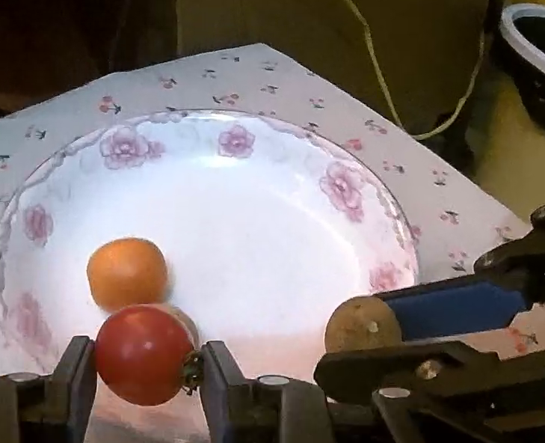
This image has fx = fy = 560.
I want to know how far the white flowered plate at pixel (x=292, y=227) is from the camera. A rough figure will do.
10 inches
Point to a red tomato, then give the depth in inches.
(x=144, y=355), 5 inches
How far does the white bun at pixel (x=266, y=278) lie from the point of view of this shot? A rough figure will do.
I can't spot any white bun.
